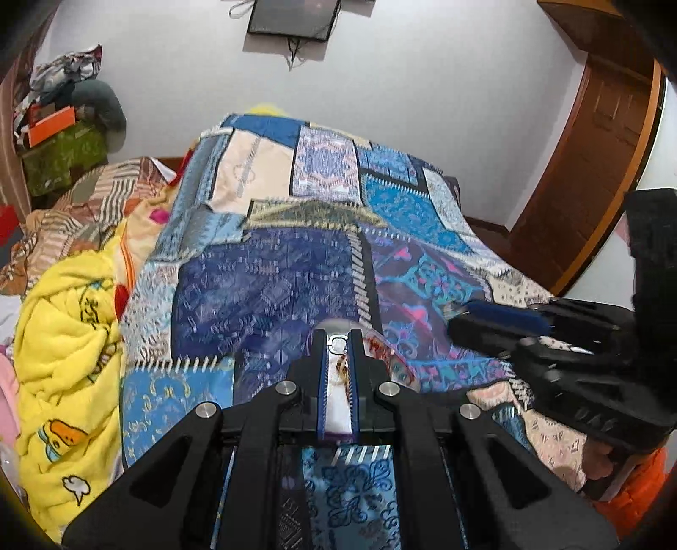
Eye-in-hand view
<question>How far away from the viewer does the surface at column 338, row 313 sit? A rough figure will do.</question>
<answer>The surface at column 338, row 313 sits about 10in away.</answer>
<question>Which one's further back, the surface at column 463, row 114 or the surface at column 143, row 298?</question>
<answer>It's the surface at column 463, row 114.</answer>
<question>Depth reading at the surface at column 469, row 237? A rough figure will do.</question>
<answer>It's 25in away.</answer>
